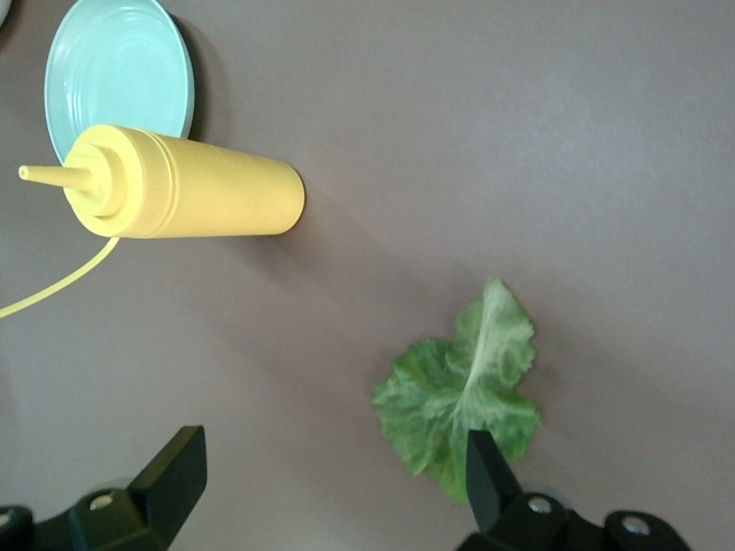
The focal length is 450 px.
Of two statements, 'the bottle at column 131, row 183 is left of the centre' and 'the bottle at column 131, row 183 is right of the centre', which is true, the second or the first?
the first
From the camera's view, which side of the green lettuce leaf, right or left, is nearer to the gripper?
left
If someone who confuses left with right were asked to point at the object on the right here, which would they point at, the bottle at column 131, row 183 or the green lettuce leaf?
the bottle
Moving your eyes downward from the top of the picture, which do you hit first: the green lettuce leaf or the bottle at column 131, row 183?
the bottle
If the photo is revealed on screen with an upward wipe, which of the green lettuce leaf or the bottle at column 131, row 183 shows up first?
the green lettuce leaf
